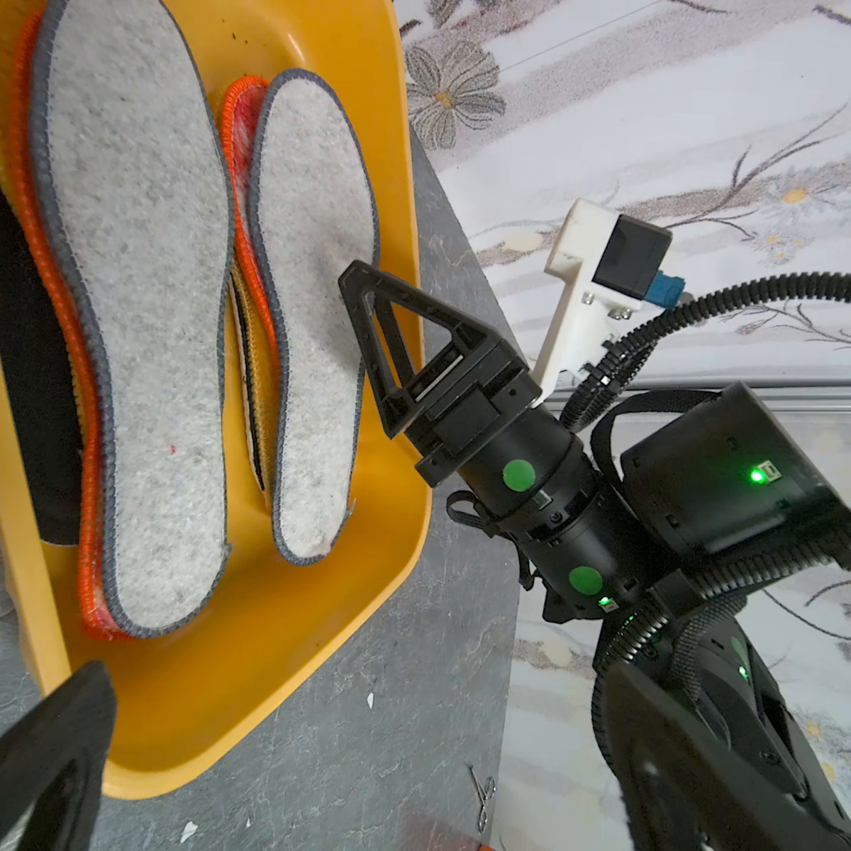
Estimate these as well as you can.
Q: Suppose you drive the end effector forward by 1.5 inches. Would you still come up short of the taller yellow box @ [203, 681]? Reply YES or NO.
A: YES
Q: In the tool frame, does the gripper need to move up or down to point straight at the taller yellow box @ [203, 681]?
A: down
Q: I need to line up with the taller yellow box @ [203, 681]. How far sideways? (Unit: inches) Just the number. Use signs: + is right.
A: -2.9
